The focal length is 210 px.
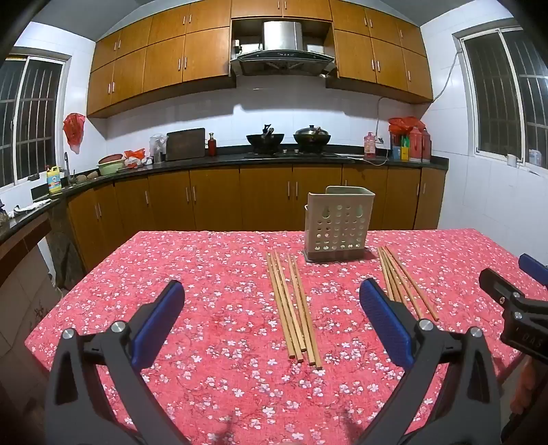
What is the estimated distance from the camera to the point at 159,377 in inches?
6.58

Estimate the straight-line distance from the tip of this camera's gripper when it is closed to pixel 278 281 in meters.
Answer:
0.235

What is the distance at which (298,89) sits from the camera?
174.3 cm

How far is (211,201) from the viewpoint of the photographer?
4.988 feet

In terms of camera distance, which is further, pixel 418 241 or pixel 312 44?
pixel 312 44

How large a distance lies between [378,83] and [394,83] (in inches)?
7.11

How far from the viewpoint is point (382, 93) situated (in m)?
1.640

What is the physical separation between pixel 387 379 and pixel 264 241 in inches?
15.83

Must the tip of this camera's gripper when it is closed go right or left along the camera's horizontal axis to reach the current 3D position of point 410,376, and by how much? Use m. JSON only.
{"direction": "right", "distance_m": 0.043}

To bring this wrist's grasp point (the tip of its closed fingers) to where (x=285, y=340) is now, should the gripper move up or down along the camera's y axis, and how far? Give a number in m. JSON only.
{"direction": "down", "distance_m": 0.113}

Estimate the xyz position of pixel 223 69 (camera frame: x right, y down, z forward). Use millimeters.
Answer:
(-397, -1240, 1335)

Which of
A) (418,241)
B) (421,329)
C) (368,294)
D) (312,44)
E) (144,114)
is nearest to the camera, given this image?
(421,329)

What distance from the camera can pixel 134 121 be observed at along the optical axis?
1.743m

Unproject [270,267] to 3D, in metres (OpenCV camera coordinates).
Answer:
(-0.005, 0.085, 0.403)

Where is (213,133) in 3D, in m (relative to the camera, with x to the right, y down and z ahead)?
(-0.577, -0.871, 1.859)

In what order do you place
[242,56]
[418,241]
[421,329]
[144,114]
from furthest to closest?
[144,114], [242,56], [418,241], [421,329]

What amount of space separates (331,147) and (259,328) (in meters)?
1.995

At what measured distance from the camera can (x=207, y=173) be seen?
144.1cm

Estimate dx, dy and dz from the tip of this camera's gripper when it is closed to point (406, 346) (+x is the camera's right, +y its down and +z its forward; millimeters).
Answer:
(51, 12, -73)

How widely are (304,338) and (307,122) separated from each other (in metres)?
1.991

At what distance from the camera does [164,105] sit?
172.2cm

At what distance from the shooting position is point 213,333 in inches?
9.75

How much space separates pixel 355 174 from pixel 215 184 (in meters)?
1.043

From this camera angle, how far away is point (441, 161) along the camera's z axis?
152.9 centimetres

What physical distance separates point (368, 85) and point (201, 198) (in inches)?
70.51

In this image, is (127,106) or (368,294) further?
(127,106)

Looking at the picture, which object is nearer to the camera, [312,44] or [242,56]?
[242,56]
